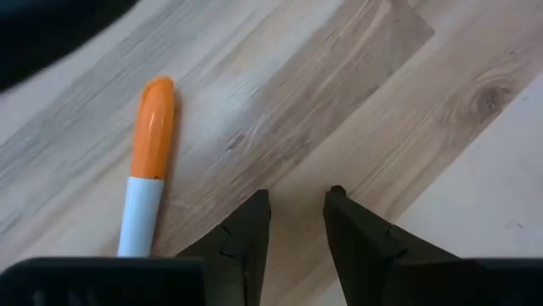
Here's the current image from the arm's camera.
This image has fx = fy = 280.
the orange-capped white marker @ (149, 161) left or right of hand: left
